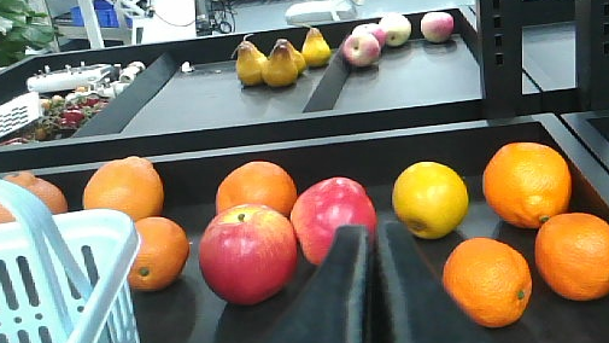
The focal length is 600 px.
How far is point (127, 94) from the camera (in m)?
1.236
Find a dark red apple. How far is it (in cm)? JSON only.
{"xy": [335, 203], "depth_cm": 59.6}
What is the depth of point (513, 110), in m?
0.807
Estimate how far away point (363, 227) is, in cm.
11.2
